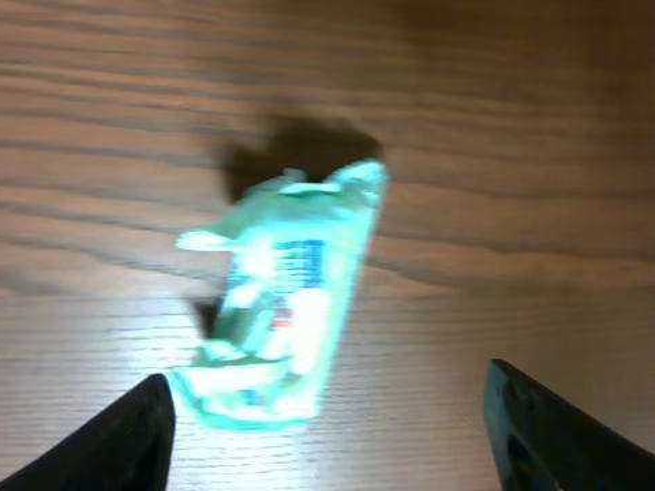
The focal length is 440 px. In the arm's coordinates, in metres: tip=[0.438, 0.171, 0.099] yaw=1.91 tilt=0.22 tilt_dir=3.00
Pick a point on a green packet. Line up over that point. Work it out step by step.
Green packet: pixel (295, 231)
Spot straight below the gripper: (298, 301)
Gap right in the image: about -0.001 m
Gap up in the image: about 0.025 m
Image right, in the arm's axes = (cos(yaw), sin(yaw)) = (cos(1.91), sin(1.91)) = (-0.333, 0.943)
Image up, in the arm's axes = (-sin(yaw), cos(yaw)) = (-0.943, -0.333)
Move = gap right * image right + gap up * image up = -0.001 * (-0.333, 0.943) + 0.025 * (-0.943, -0.333) = (-0.023, -0.009) m
New position = tip + move = (0.438, 0.171) + (-0.023, -0.009) = (0.415, 0.162) m
Length of the move = sqrt((-0.023)^2 + (-0.009)^2) = 0.025 m
Lined up before moving (within 0.02 m)? 0.025 >= 0.02, so no
